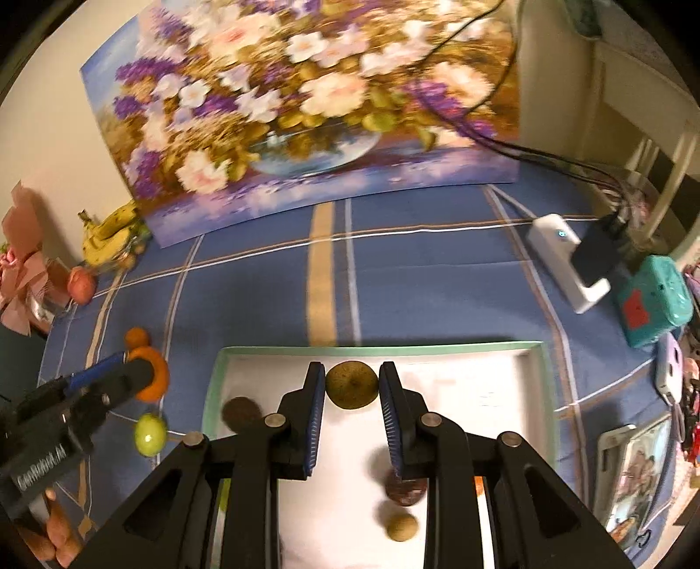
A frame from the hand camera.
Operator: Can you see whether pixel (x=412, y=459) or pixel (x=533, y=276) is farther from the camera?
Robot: pixel (x=533, y=276)
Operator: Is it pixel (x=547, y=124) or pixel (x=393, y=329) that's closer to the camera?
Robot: pixel (x=393, y=329)
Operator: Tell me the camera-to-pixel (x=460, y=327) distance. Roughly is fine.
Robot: 0.23m
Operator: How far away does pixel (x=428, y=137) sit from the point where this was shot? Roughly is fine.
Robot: 0.28m
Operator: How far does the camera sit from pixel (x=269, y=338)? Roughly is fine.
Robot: 0.26m
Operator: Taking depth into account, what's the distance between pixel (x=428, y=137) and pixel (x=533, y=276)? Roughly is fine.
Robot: 0.21m
